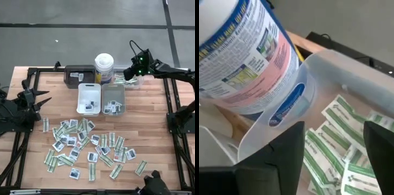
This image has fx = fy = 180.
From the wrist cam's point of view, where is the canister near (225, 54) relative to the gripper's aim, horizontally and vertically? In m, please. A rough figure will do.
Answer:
left: 0.07; up: 0.04
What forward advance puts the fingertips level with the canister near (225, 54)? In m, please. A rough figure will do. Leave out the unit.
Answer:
0.02
